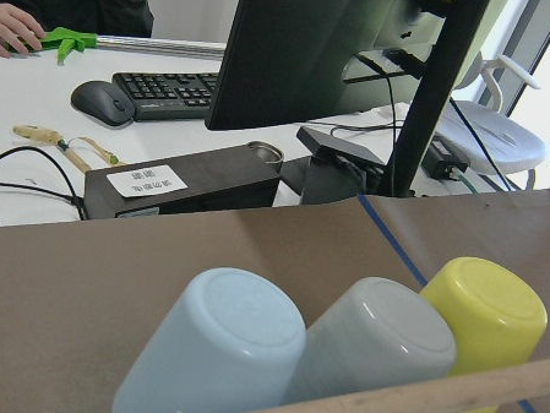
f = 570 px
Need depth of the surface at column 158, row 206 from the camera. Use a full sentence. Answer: Relative to the camera, the surface at column 158, row 206 sits at a depth of 61.0 cm.
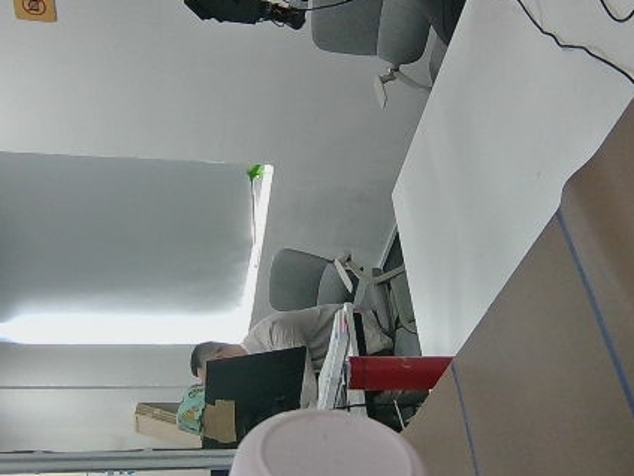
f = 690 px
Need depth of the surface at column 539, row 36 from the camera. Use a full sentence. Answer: Relative to the camera, the surface at column 539, row 36 sits at a depth of 109.0 cm.
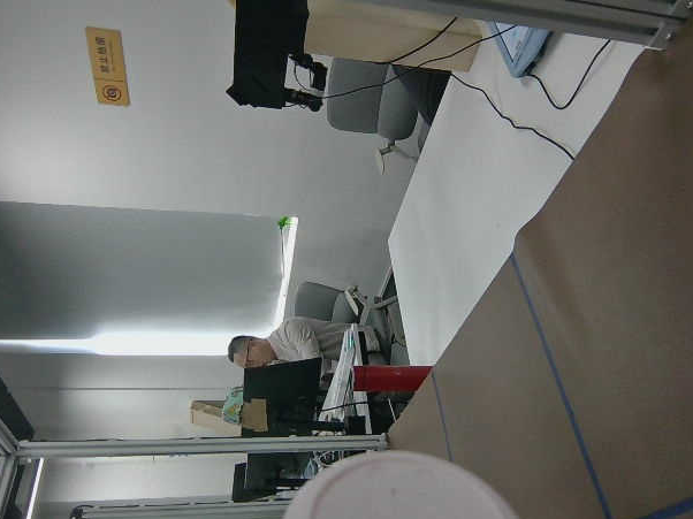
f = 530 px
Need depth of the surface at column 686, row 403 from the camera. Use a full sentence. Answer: Relative to the camera, the surface at column 686, row 403 sits at a depth of 50.4 cm.
